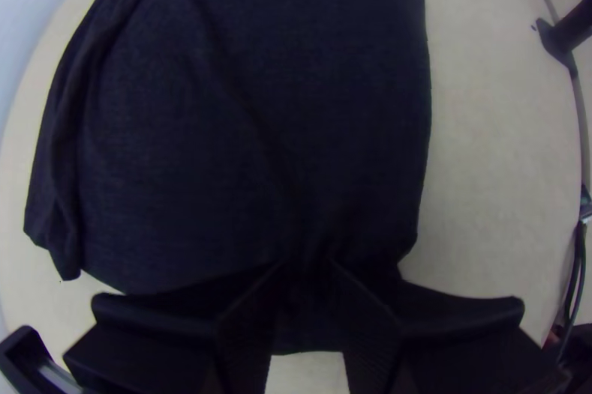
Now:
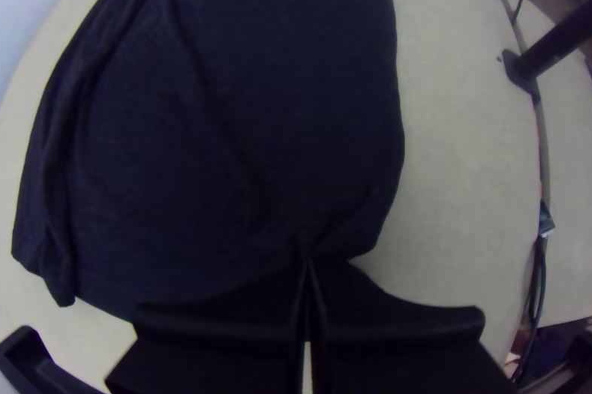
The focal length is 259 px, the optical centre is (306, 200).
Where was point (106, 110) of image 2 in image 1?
[116, 79]
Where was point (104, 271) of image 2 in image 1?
[108, 243]
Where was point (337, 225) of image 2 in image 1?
[361, 193]
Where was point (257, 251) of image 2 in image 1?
[268, 221]
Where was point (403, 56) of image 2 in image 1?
[432, 16]
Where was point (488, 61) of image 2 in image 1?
[522, 28]
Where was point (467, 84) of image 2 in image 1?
[503, 49]
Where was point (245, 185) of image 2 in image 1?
[257, 146]
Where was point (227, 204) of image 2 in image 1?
[237, 167]
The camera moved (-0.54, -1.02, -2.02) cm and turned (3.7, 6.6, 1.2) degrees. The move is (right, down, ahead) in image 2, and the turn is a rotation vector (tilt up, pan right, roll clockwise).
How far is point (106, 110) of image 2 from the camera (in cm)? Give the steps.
Match in image 1: (116, 79)
Lens distortion: too large to triangulate
Depth ≈ 15.7 cm
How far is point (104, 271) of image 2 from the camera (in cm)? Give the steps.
Match in image 1: (108, 243)
Lens distortion: too large to triangulate
Depth ≈ 14.2 cm
